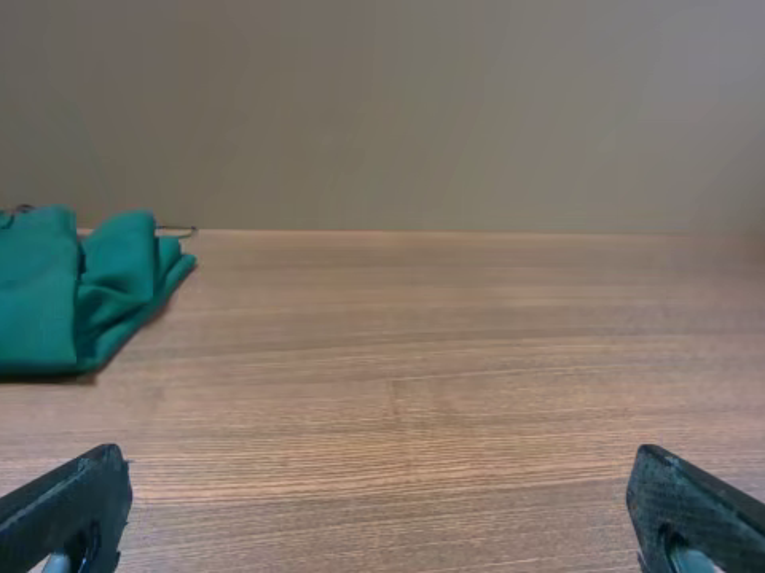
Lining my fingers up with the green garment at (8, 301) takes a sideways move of 27.1cm left.
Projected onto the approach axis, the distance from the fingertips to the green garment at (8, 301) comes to 25.6cm.
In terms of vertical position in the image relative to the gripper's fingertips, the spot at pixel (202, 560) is further down.
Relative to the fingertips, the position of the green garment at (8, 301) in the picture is higher.
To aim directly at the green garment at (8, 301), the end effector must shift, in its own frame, down.
